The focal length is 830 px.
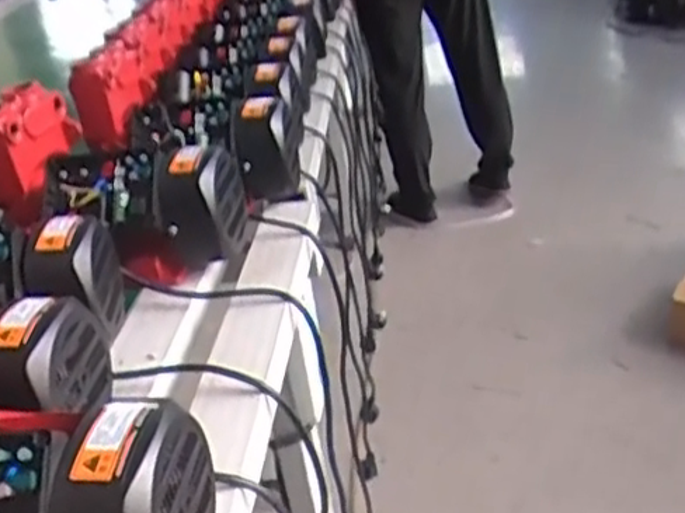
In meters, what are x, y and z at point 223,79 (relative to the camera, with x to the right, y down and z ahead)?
(-0.163, -0.244, 1.145)

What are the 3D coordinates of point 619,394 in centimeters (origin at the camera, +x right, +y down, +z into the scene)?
(53.1, 26.5, 157.9)

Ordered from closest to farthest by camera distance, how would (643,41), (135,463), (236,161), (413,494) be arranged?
(135,463)
(236,161)
(413,494)
(643,41)

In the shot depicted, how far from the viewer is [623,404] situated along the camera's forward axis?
156.6cm

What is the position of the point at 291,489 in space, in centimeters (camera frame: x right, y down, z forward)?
(-7.4, 33.8, 119.9)

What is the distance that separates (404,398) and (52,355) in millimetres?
1236

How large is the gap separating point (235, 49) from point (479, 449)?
891 mm

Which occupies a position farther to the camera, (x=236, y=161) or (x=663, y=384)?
(x=663, y=384)

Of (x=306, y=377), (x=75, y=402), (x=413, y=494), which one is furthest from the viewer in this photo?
(x=413, y=494)

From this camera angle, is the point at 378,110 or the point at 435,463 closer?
the point at 435,463

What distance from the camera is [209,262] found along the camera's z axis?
35.07 inches

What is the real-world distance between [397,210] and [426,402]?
0.757 meters

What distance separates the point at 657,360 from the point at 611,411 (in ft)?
0.513

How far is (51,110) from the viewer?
2.952 ft

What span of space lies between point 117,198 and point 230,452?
28.5 cm

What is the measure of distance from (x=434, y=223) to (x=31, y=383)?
1.800m

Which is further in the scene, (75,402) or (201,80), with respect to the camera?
(201,80)

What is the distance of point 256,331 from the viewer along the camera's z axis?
2.813 feet

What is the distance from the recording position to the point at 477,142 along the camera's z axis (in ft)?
8.701

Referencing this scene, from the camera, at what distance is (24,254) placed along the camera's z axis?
28.70 inches

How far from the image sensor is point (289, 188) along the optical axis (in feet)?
3.316

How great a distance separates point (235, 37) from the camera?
1.306 meters

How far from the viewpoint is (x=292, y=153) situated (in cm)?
105.4
